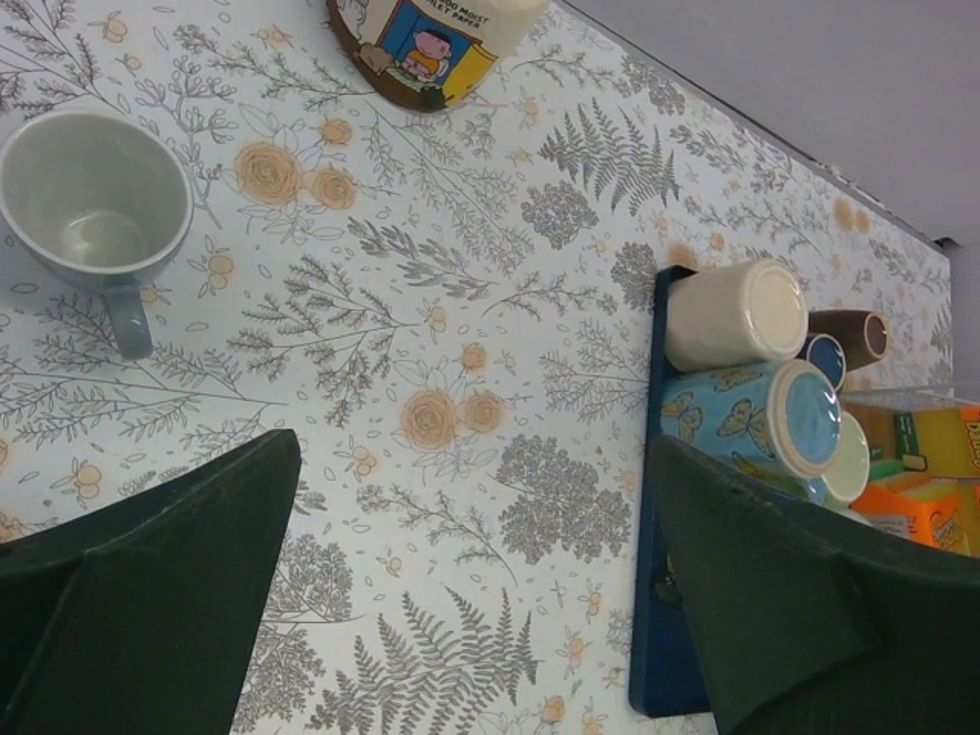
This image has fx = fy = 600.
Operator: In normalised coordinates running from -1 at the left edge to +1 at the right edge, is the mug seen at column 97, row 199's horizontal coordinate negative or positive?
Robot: negative
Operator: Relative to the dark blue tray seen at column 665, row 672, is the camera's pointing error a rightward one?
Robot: no
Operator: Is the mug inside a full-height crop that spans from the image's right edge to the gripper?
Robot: no
